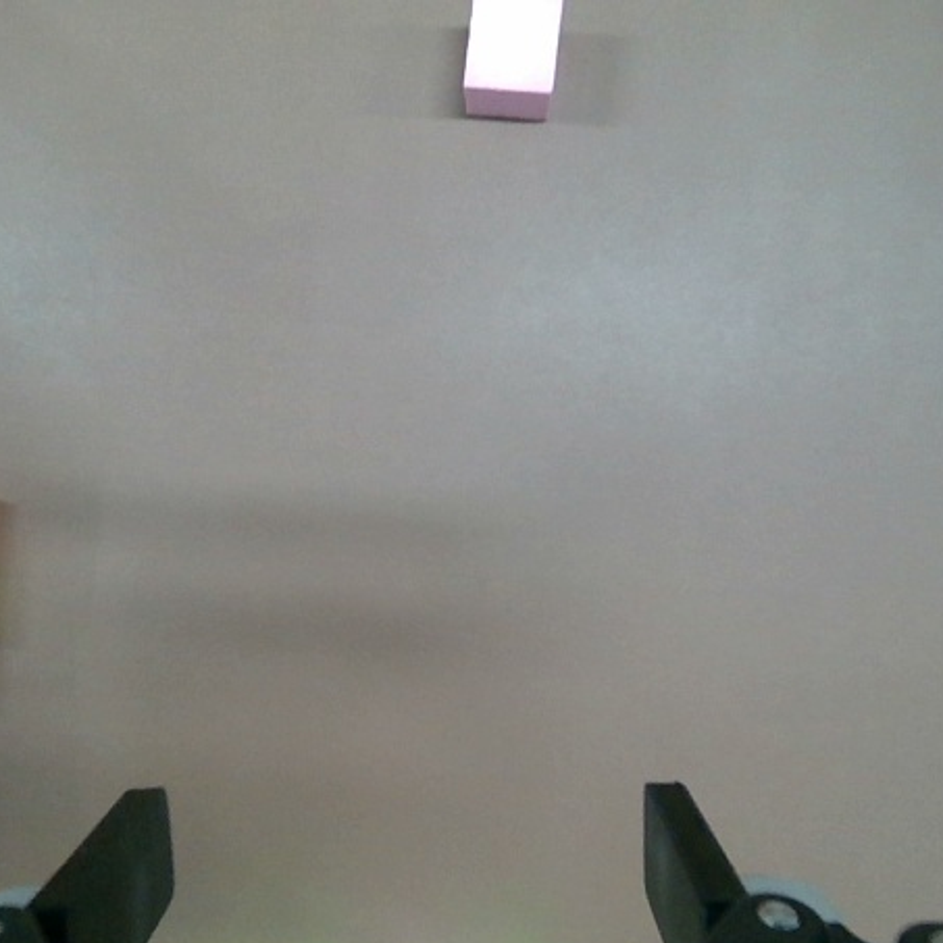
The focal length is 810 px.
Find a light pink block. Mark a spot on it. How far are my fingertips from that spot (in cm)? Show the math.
Where the fingertips would meet: pixel (409, 796), depth ≈ 16.4 cm
Light pink block: pixel (515, 32), depth ≈ 52.1 cm
Ahead = object depth - fingertip depth = 52.1 - 16.4 = 35.7 cm
Right of the fingertips ≈ 4.5 cm
Down from the fingertips ≈ -36.6 cm
Total distance = √(ahead² + right² + down²) = √(35.7² + 4.5² + (-36.6)²) = 51.3 cm
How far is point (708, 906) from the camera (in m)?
0.114
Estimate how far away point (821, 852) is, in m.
0.656
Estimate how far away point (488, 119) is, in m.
0.589
